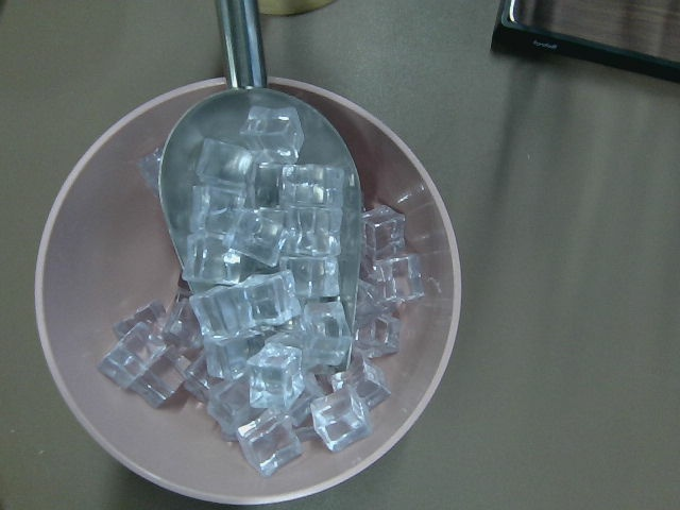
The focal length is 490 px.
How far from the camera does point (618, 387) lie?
12.62 inches

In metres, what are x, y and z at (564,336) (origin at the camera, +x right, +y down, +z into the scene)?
(0.147, 0.054, 0.322)

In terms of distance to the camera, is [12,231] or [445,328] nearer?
[445,328]

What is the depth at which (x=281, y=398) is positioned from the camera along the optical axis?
0.754 ft

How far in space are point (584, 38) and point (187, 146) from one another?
0.876 ft

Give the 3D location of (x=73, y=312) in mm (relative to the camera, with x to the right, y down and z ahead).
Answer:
(-135, 30, 249)

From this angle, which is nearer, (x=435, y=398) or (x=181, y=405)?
(x=181, y=405)

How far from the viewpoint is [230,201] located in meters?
0.243

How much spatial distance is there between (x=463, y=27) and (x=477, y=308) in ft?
0.627

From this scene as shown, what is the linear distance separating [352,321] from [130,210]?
0.143 meters

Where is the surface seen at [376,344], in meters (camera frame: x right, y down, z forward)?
(0.020, 0.051, 0.275)

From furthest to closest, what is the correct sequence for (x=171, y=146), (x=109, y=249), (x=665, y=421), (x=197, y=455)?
(x=665, y=421)
(x=109, y=249)
(x=197, y=455)
(x=171, y=146)

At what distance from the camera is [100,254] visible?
0.266 m

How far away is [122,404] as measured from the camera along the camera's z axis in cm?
25.2

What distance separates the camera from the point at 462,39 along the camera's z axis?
1.095ft

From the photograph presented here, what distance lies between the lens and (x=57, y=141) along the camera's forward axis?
332 millimetres

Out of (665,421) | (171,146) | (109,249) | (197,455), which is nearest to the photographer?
(171,146)

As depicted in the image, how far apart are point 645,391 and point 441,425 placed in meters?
0.135

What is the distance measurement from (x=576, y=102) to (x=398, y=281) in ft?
0.602

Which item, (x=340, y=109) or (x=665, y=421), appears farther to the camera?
(x=665, y=421)

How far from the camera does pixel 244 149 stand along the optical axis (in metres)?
0.238

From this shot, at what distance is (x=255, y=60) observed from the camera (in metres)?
0.214

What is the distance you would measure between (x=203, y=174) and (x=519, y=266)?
0.208 metres
